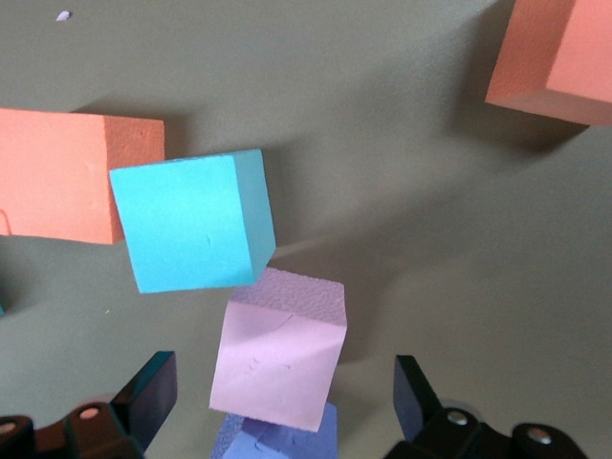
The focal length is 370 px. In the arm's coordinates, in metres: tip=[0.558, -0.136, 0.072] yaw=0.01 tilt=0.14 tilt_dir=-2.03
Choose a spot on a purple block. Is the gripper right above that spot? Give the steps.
Purple block: pixel (277, 437)
Spot straight below the gripper: (290, 349)
Gap right in the image ≈ -0.012 m
Gap up in the image ≈ -0.062 m
Image right, in the arm's axes = (cos(yaw), sin(yaw)) = (cos(0.01), sin(0.01)) = (1.000, 0.010)
Image up, in the arm's axes = (-sin(yaw), cos(yaw)) = (-0.010, 1.000)
Move = gap right × image right + gap up × image up = -0.012 × (1.000, 0.010) + (-0.062) × (-0.010, 1.000) = (-0.011, -0.062) m
Goal = tip + move = (0.558, -0.136) + (-0.011, -0.062) = (0.547, -0.198) m
Length of the move = √((-0.011)² + (-0.062)²) = 0.063 m
Lined up (within 0.02 m)? 0.063 ≥ 0.02, so no
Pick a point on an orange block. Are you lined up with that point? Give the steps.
Orange block: pixel (557, 54)
Spot straight below the gripper: (290, 349)
Gap right in the image ≈ 0.111 m
Gap up in the image ≈ 0.132 m
Image right, in the arm's axes = (cos(yaw), sin(yaw)) = (cos(0.01), sin(0.01)) = (1.000, 0.010)
Image up, in the arm's axes = (-sin(yaw), cos(yaw)) = (-0.010, 1.000)
Move = gap right × image right + gap up × image up = 0.111 × (1.000, 0.010) + 0.132 × (-0.010, 1.000) = (0.110, 0.133) m
Goal = tip + move = (0.558, -0.136) + (0.110, 0.133) = (0.668, -0.003) m
Length of the move = √(0.110² + 0.133²) = 0.173 m
Lined up (within 0.02 m)? 0.173 ≥ 0.02, so no
